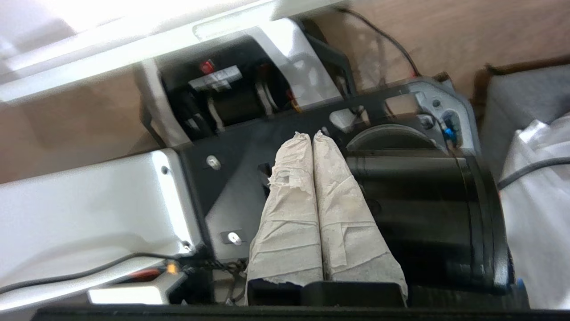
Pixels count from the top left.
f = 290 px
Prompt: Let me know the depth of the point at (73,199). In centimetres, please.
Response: 26.1 centimeters.

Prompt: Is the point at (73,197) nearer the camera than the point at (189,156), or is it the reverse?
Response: The point at (73,197).

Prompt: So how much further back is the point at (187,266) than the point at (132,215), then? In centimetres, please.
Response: 5.5 centimeters.

